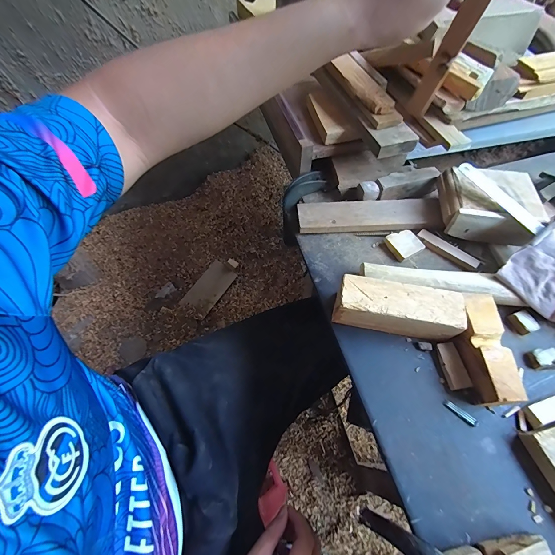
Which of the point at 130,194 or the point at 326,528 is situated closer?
the point at 326,528

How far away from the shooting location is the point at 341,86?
431 millimetres

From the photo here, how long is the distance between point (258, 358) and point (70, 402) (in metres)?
0.282

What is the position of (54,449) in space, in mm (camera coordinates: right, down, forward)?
(-143, 110, 185)

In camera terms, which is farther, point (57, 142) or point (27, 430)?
point (57, 142)

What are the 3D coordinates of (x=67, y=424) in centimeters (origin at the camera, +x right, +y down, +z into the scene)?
(-14.8, 10.4, 20.4)

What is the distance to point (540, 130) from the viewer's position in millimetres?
500

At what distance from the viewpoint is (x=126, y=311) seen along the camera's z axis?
1.022 metres

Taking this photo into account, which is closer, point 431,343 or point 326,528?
point 431,343

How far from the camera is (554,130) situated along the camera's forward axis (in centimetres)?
50.4

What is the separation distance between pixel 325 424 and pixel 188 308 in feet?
1.951

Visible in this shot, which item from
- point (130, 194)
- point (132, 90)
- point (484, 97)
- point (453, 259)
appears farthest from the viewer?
point (130, 194)

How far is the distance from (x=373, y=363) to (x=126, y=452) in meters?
0.265

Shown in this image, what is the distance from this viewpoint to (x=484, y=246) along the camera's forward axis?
37.4 centimetres

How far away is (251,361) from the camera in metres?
0.462

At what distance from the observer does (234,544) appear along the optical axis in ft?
1.199

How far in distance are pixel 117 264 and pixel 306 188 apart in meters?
0.924

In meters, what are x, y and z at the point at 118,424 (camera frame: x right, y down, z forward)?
(-0.158, 0.147, 0.289)

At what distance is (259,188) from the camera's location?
1162 mm

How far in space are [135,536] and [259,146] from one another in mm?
1203

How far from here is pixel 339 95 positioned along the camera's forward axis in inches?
17.26

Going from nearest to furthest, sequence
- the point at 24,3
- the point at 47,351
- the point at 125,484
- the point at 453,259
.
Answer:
the point at 47,351
the point at 125,484
the point at 453,259
the point at 24,3

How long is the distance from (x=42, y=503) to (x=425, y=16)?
44.4cm
